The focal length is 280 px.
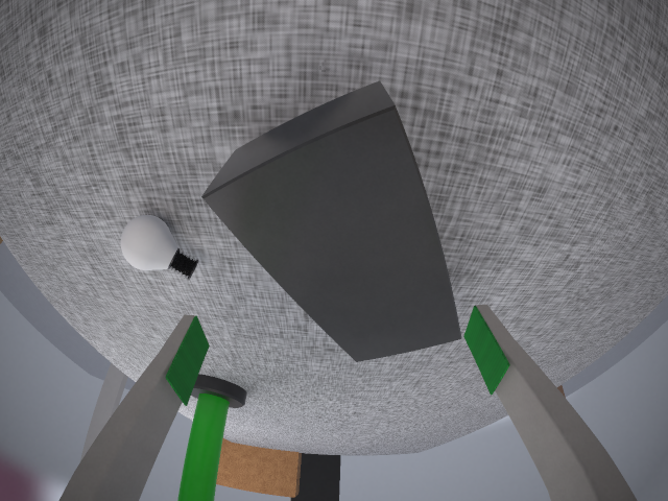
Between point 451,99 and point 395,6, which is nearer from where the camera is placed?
point 395,6

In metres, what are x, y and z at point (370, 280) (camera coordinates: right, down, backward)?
(0.014, 0.012, -0.111)

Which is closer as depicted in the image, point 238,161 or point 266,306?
point 238,161

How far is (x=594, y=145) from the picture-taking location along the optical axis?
95 millimetres

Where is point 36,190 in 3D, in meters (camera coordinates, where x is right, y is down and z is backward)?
(-0.219, -0.044, -0.122)

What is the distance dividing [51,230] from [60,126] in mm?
108

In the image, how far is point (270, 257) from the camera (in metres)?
0.104

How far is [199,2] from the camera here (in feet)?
0.222

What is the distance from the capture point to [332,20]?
7.6cm

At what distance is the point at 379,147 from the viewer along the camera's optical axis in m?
0.072

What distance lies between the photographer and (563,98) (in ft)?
0.274

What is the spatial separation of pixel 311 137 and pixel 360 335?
0.103 m

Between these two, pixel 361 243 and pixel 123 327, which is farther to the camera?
pixel 123 327

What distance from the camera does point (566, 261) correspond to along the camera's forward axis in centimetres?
15.3

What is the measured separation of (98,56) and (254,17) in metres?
0.078

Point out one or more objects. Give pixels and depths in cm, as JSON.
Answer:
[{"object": "bulb", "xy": [153, 246], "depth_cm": 12.4}, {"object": "box", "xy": [343, 224], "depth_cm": 9.2}]

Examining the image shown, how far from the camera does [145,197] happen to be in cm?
13.1

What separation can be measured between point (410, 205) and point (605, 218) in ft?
0.520
